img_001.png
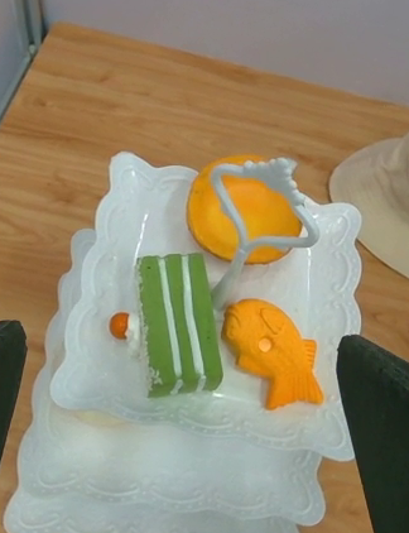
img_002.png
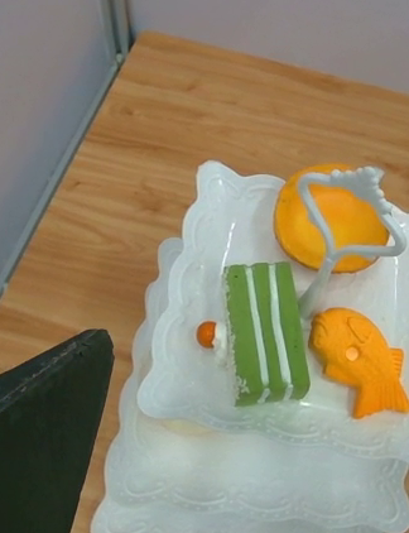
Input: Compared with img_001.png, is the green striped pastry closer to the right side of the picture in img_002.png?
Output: yes
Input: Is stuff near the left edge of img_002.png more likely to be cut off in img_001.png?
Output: yes
